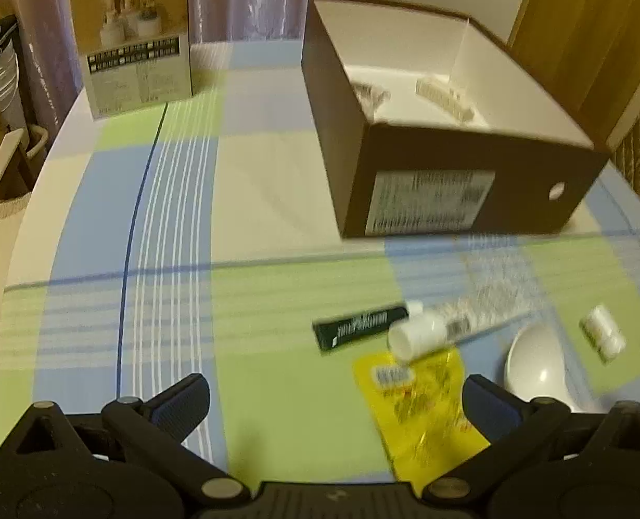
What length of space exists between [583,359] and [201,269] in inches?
12.83

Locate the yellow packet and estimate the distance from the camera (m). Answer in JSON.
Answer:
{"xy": [416, 410], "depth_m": 0.218}

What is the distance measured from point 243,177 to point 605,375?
0.376 metres

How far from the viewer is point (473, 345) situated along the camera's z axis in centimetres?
27.1

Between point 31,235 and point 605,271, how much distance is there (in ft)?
1.902

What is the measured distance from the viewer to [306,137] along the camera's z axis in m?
0.400

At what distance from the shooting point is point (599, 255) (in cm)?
34.9

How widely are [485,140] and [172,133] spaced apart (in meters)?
0.315

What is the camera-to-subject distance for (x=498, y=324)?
0.282m

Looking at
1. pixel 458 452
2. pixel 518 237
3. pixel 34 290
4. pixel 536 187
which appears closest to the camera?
pixel 458 452

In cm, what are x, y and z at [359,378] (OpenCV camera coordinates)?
(2.6, 7.8, 24.7)

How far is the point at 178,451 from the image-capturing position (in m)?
0.068

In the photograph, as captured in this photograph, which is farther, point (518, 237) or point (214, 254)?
point (518, 237)

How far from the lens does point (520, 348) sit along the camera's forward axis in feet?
0.780

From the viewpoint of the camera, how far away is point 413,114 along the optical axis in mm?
452

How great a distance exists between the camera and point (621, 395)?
0.246m

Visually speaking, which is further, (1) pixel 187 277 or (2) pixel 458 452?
(1) pixel 187 277

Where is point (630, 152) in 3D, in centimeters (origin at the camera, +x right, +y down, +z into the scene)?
(79.5, -29.4, 73.4)
